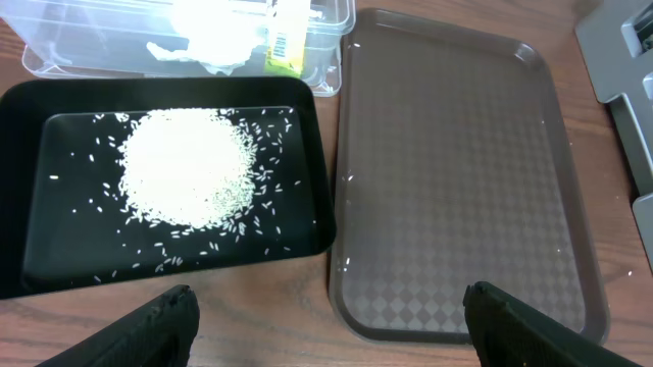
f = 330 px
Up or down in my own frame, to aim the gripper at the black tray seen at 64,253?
down
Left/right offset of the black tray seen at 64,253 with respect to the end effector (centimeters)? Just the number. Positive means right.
-22.4
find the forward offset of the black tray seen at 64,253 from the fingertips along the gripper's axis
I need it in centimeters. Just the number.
15.3
